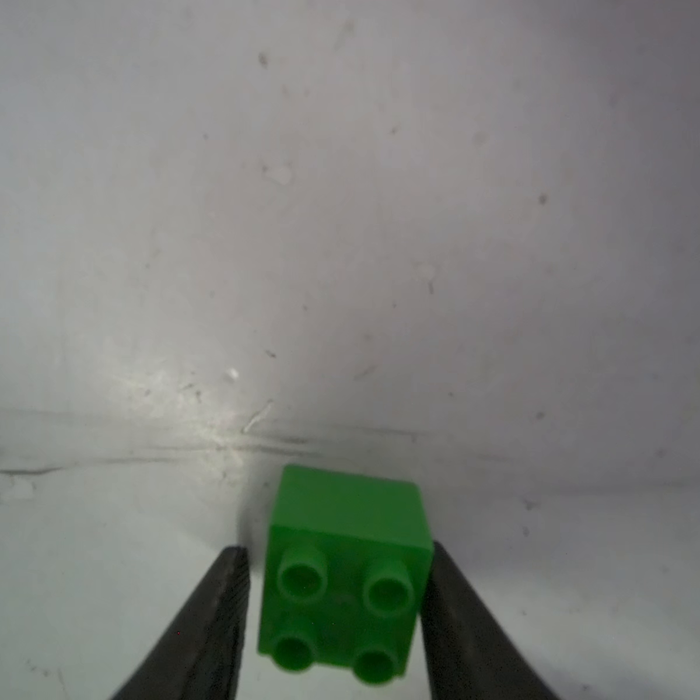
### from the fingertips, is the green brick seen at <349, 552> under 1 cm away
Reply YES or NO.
NO

